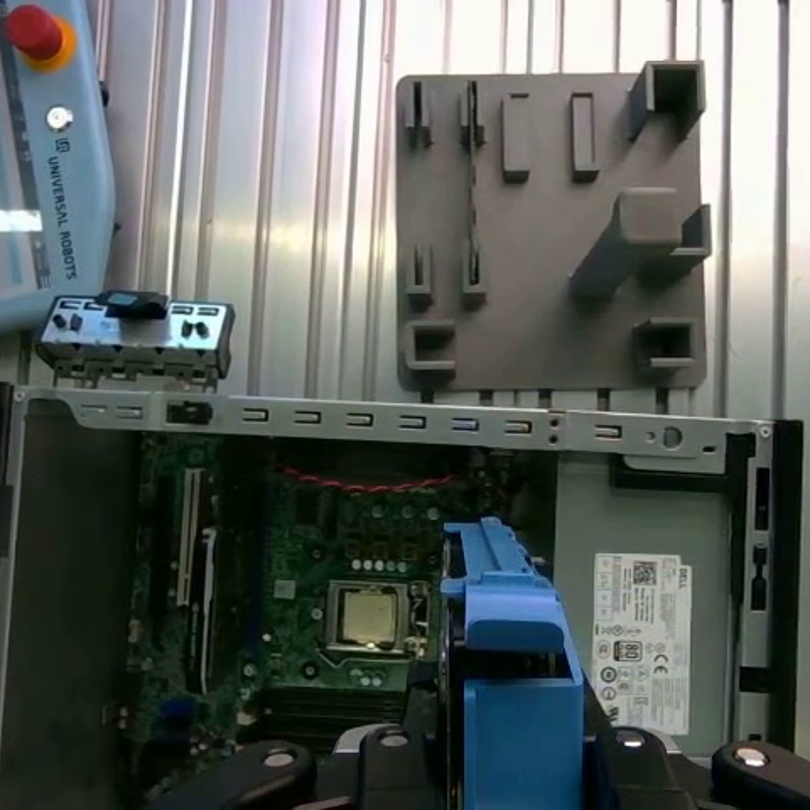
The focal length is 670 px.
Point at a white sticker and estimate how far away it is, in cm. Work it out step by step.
Pixel: (647, 616)
Endpoints: (593, 642), (691, 645)
Apparent span = √((691 - 593)² + (645 - 642)²) = 98 px
Physical span ≈ 4.2 cm
Depth = focal length · physical span / apparent span = 670 · 4.2 / 98 = 28.7 cm
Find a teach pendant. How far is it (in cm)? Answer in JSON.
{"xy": [5, 152], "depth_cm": 42.5}
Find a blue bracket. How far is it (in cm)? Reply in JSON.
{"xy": [512, 660], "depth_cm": 12.0}
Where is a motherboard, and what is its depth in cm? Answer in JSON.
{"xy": [345, 591], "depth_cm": 42.3}
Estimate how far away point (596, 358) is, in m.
0.447
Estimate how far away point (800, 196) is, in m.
0.461
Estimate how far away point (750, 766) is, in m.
0.102
